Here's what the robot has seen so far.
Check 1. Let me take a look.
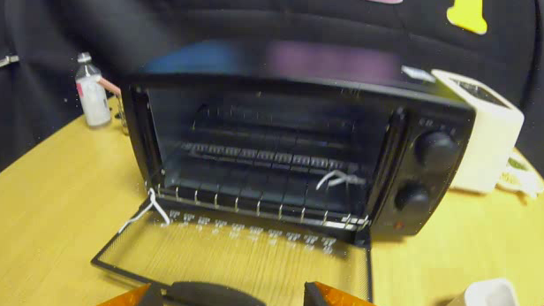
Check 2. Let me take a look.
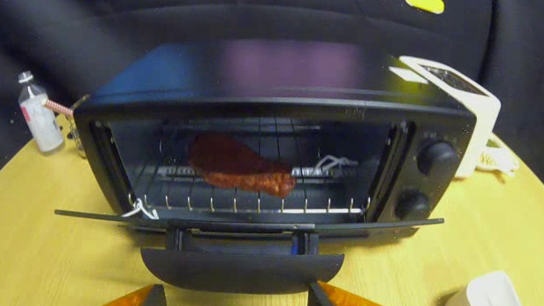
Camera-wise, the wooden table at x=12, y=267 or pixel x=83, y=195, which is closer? the wooden table at x=12, y=267
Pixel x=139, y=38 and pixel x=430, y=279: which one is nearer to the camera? pixel x=430, y=279
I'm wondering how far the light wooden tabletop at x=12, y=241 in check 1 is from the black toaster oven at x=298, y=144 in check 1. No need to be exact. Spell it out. forty-three centimetres
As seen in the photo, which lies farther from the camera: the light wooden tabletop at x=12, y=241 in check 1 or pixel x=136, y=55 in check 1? pixel x=136, y=55 in check 1
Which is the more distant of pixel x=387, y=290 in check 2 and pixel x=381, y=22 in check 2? pixel x=381, y=22 in check 2
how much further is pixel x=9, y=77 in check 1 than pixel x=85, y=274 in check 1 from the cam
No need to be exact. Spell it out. thirty-five centimetres
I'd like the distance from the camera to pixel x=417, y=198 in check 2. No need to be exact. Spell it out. twenty-three centimetres
